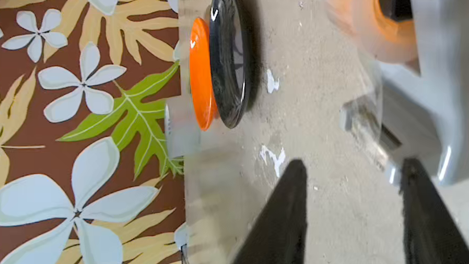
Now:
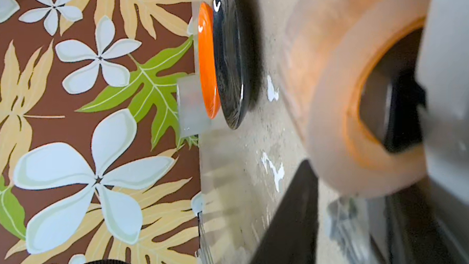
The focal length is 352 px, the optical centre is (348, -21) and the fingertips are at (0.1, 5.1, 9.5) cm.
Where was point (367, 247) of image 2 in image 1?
[378, 141]
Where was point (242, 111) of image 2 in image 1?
[241, 107]
